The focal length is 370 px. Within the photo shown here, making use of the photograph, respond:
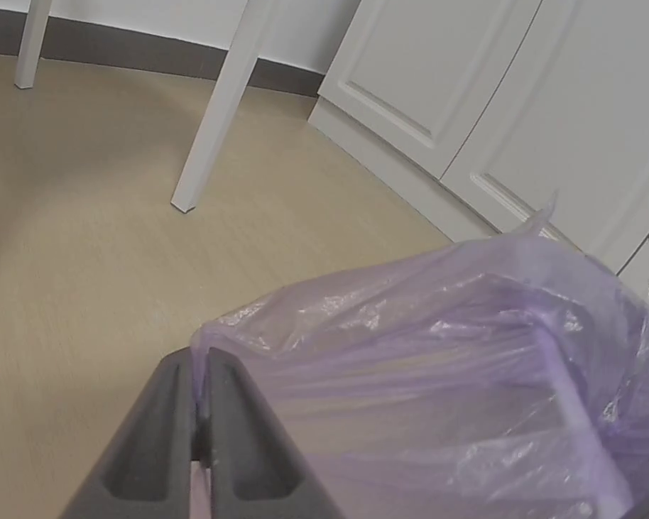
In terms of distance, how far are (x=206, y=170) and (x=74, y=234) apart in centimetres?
17.4

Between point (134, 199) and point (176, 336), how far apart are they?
19.2 centimetres

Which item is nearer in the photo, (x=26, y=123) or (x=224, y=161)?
(x=26, y=123)

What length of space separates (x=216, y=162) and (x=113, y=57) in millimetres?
398

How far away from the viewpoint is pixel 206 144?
388mm

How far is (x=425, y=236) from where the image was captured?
2.614ft

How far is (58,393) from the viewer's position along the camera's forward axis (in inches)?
8.52

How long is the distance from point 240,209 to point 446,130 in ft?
1.696

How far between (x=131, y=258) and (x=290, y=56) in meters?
0.954

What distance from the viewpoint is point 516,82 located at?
0.684 m

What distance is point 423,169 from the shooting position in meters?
0.840

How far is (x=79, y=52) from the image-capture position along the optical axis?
565 millimetres

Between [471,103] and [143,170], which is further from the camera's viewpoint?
[471,103]

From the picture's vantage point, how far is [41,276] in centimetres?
26.2

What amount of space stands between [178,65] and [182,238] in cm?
61.9

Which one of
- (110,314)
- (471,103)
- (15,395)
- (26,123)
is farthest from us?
(471,103)

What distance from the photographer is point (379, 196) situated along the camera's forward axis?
0.832m

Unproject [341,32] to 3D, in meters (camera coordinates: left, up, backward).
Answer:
(-0.100, 0.755, -1.135)

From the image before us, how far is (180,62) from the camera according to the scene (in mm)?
776

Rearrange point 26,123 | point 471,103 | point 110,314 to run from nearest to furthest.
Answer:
point 110,314 → point 26,123 → point 471,103

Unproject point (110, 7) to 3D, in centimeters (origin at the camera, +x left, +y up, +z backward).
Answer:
(41.7, 51.8, -55.1)

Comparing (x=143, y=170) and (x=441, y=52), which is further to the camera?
(x=441, y=52)

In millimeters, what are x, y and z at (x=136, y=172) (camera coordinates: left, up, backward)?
(246, 110, -437)
